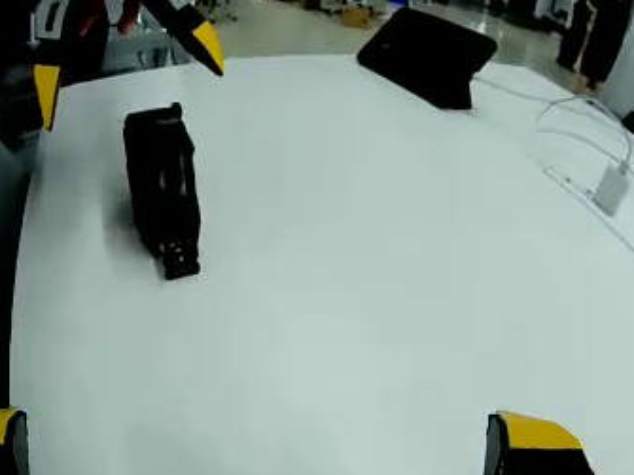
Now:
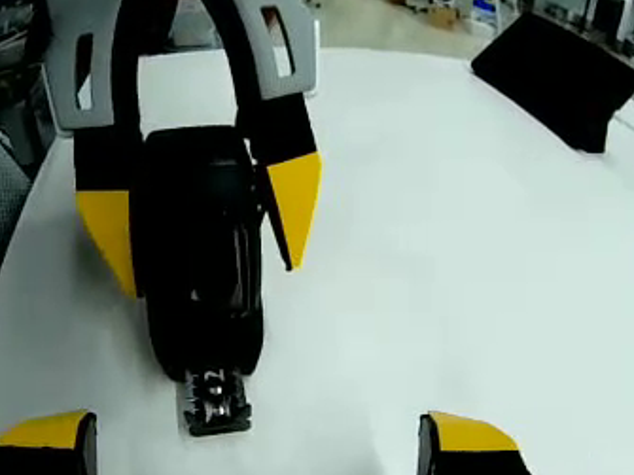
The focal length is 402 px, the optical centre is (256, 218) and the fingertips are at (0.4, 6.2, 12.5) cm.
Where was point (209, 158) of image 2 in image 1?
[156, 119]
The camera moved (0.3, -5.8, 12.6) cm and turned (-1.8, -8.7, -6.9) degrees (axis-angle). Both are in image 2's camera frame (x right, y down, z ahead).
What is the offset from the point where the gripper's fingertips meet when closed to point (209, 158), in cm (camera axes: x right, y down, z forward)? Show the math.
Same point in image 1: (156, 119)
Lens distortion: too large to triangulate
Depth by eye ≈ 13.6 cm
Right of the camera = (x - centre x) * depth / focal length = (209 - 256) * 13.6 / 402 = -1.6 cm
Down from the camera = (y - centre y) * depth / focal length = (158 - 218) * 13.6 / 402 = -2.0 cm
From the fingertips = (right, down, depth) - fingertips = (-1.6, -2.0, 13.6) - (0.4, 6.2, 12.5) = (-2.0, -8.2, 1.1) cm
Between the fingers? no
